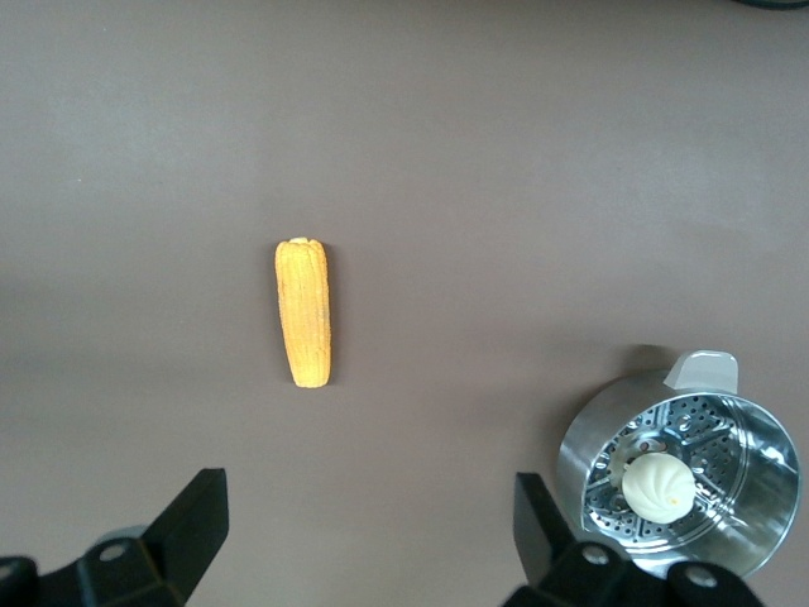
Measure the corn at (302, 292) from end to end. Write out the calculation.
Physical size ≈ 15.7 cm
Endpoints: (299, 238), (309, 388)
Size in the image = sqrt((309 - 299)^2 + (388 - 238)^2) = 150 px
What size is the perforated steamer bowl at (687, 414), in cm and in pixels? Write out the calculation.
Physical size ≈ 25.5 cm
Endpoints: (613, 384), (747, 573)
Size in the image = sqrt((747 - 613)^2 + (573 - 384)^2) = 232 px
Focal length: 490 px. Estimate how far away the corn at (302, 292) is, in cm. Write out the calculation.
Depth = focal length * physical size / size in the image = 490 * 15.7 / 150 = 51.3 cm
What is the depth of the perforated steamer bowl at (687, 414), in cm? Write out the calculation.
Depth = focal length * physical size / size in the image = 490 * 25.5 / 232 = 53.9 cm
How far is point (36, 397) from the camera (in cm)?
53.1
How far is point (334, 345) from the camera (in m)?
0.54
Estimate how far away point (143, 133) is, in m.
0.49
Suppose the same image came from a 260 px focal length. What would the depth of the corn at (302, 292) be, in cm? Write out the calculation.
Depth = focal length * physical size / size in the image = 260 * 15.7 / 150 = 27.2 cm
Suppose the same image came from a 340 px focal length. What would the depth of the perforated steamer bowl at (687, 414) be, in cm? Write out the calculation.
Depth = focal length * physical size / size in the image = 340 * 25.5 / 232 = 37.4 cm
